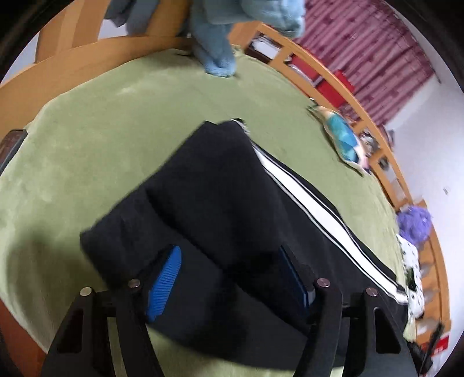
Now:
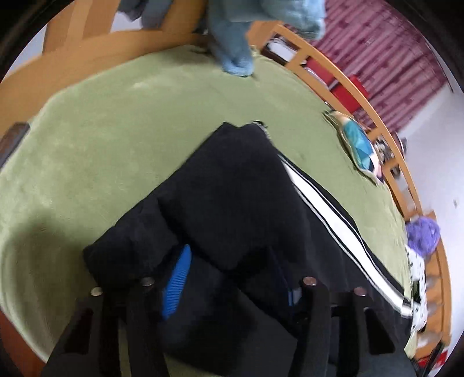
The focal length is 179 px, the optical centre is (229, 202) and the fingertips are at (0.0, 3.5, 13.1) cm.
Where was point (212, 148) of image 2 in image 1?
[194, 146]
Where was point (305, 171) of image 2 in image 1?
[287, 164]
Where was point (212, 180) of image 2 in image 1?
[195, 173]
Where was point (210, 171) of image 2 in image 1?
[194, 166]
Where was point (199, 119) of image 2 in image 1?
[183, 119]
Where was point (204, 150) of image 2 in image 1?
[187, 147]
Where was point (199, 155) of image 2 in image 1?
[182, 152]
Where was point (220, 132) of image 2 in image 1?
[201, 130]
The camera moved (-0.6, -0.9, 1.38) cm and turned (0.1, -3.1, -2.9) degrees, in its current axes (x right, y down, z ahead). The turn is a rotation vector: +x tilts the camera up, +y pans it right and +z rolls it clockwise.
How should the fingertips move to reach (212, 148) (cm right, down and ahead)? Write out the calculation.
In image 1: (194, 146)
Lens distortion: small
Corrected for the turn = (194, 146) rotated by (-0.1, 3.1, 2.9) degrees = (207, 145)
Disparity in x = 207 − 212 = -5 px, too small to triangulate
Estimated depth ≈ 17.1 cm
Right of the camera = (x − centre x) × depth ÷ focal length = (212 − 229) × 17.1 ÷ 179 = -1.6 cm
Down from the camera = (y − centre y) × depth ÷ focal length = (148 − 202) × 17.1 ÷ 179 = -5.2 cm
Offset = (right, down, depth) − fingertips = (-1.6, -5.2, 17.1) − (0.0, 3.5, 13.1) = (-1.6, -8.7, 4.0) cm
Between the fingers? no
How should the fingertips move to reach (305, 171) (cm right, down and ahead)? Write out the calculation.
In image 1: (287, 164)
Lens distortion: small
Corrected for the turn = (287, 164) rotated by (-0.1, 3.1, 2.9) degrees = (300, 167)
Disparity in x = 300 − 305 = -5 px, too small to triangulate
Estimated depth ≈ 28.2 cm
Right of the camera ≈ 12.9 cm
Down from the camera ≈ -5.3 cm
Offset = (right, down, depth) − fingertips = (12.9, -5.3, 28.2) − (0.0, 3.5, 13.1) = (12.9, -8.8, 15.1) cm
Between the fingers? no
